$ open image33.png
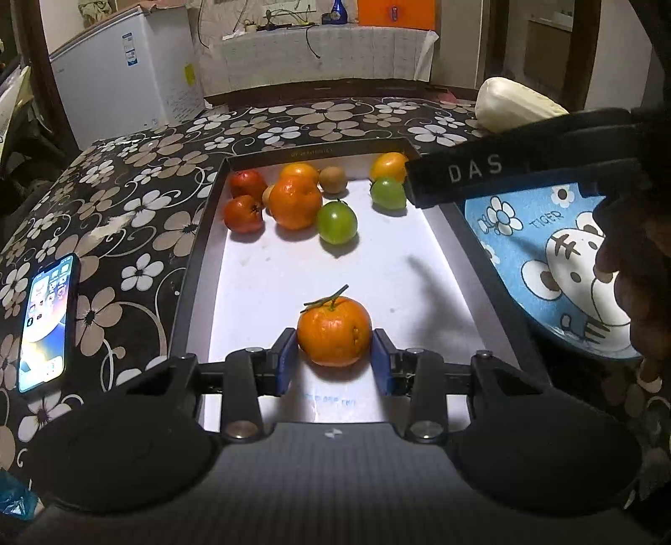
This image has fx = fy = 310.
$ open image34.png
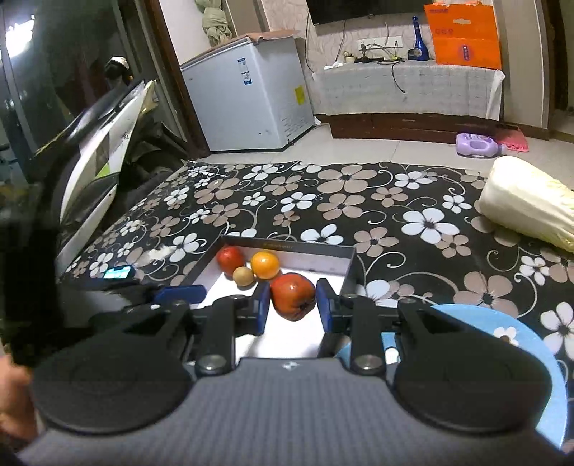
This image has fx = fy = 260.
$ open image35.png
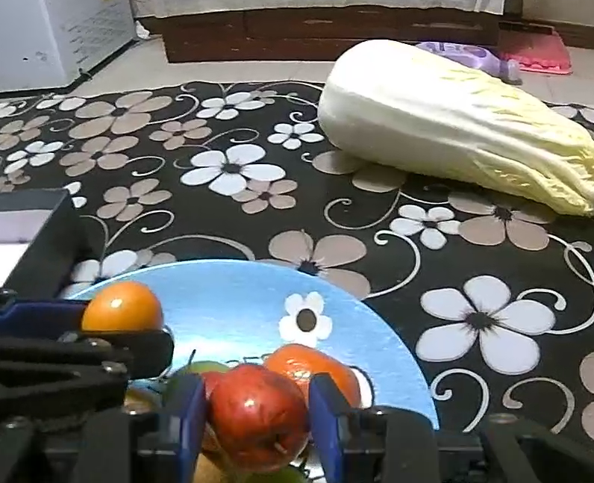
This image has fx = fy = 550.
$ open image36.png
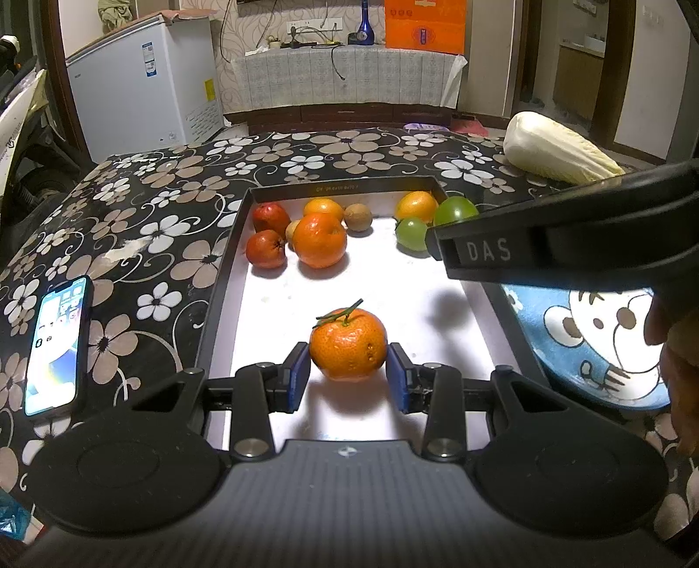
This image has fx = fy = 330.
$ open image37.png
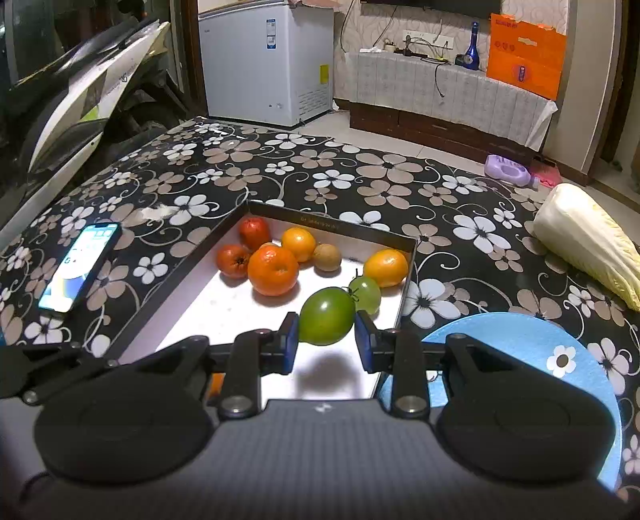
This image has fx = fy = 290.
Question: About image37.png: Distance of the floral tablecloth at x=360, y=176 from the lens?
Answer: 16.4 inches

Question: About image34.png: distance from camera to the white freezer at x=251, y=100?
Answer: 67.7 inches

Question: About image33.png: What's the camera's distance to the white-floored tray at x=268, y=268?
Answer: 8.8 inches

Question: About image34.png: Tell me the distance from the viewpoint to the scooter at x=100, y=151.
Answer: 34.6 inches

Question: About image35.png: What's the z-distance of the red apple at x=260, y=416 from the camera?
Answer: 5.2 inches

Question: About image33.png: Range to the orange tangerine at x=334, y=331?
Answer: 5.4 inches

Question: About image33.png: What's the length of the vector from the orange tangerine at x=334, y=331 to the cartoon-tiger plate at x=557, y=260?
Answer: 7.8 inches

